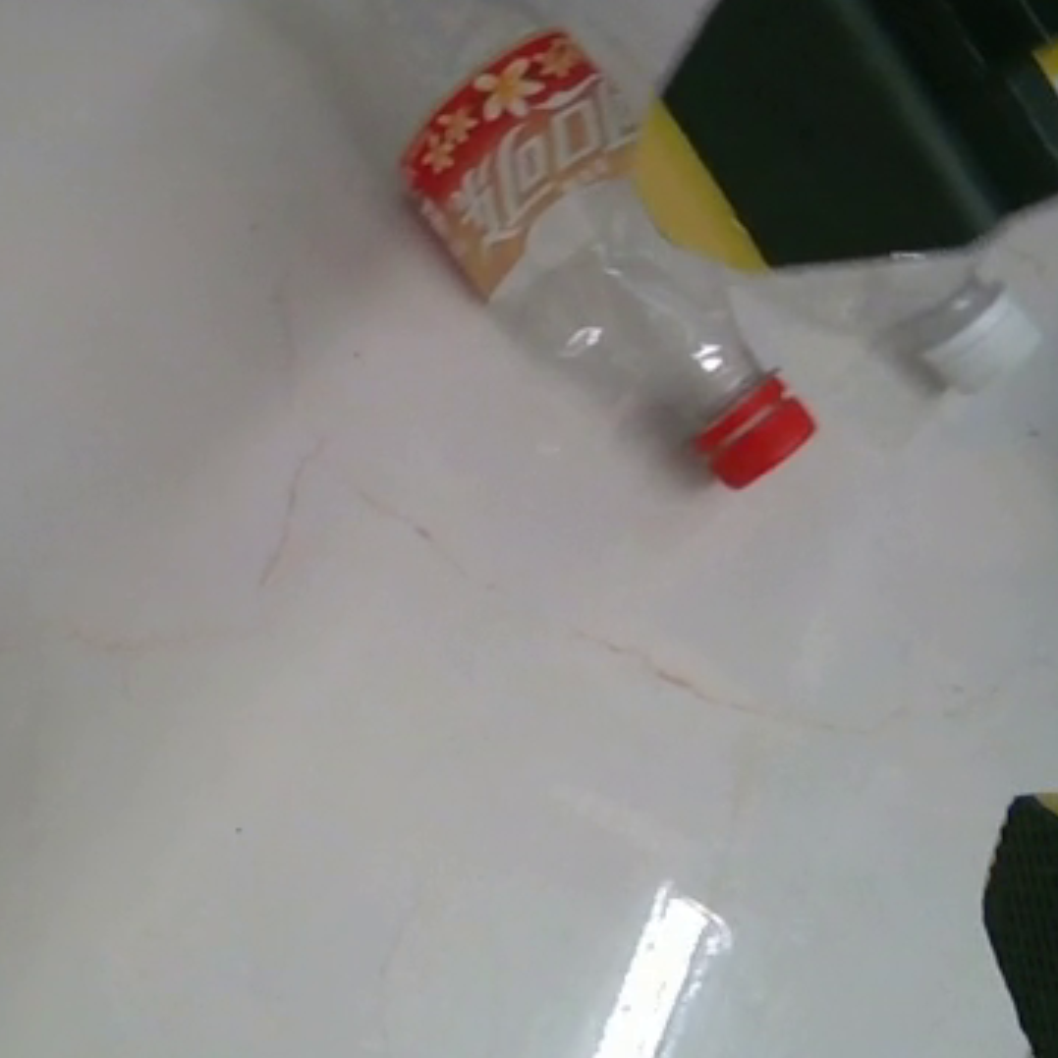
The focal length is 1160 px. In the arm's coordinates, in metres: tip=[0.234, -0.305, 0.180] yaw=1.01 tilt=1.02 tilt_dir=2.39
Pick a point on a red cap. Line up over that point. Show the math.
Red cap: pixel (764, 428)
Where the gripper would land: (169, 1012)
Error right in the image ≈ 0.137 m
Error up in the image ≈ 0.138 m
Image right, in the arm's axes = (cos(yaw), sin(yaw)) = (cos(1.01), sin(1.01)) = (0.532, 0.847)
Image up, in the arm's axes = (-sin(yaw), cos(yaw)) = (-0.847, 0.532)
Move = error right * image right + error up * image up = 0.137 * (0.532, 0.847) + 0.138 * (-0.847, 0.532) = (-0.044, 0.189) m
Target = tip + move = (0.234, -0.305) + (-0.044, 0.189) = (0.190, -0.116) m
Length of the move = sqrt((-0.044)^2 + 0.189^2) = 0.194 m
Lined up already (within 0.02 m)? 0.194 >= 0.02, so no
